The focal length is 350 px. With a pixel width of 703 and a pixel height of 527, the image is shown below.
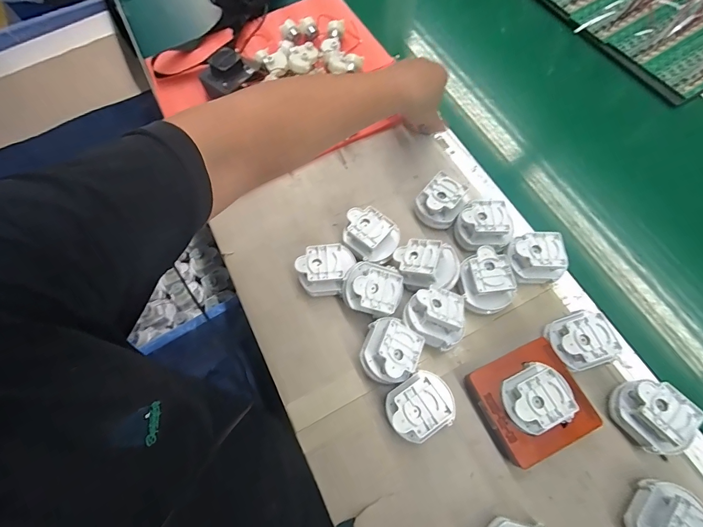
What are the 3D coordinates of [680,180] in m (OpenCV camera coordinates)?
(0.710, -0.180, 0.761)

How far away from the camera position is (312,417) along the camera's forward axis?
39.3 cm

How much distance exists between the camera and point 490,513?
35.1 centimetres

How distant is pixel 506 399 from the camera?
366 mm

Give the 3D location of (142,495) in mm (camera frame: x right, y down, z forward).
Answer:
(-148, 164, 250)

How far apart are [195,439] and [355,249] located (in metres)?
0.263

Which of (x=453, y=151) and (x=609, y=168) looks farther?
(x=609, y=168)

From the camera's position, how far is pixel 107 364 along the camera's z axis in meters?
0.216

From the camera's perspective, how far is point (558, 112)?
35.45 inches

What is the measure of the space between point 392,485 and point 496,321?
217 mm

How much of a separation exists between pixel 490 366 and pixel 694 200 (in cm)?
72.4

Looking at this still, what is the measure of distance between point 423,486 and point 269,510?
0.156 metres

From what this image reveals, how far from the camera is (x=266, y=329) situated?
42.9cm

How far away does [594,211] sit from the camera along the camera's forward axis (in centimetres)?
98.0

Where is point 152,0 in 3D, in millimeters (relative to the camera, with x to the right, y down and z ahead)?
(-393, -520, 696)

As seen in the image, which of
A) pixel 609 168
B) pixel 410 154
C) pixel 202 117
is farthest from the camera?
pixel 609 168

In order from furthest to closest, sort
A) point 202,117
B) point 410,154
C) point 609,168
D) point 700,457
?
point 609,168 > point 410,154 > point 700,457 > point 202,117

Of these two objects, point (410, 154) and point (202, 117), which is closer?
point (202, 117)

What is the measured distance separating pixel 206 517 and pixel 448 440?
251 millimetres

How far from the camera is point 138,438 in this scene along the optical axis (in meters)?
0.233

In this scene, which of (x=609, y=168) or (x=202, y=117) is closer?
(x=202, y=117)

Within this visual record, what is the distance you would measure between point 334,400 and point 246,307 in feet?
0.505

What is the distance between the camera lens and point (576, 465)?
365 millimetres
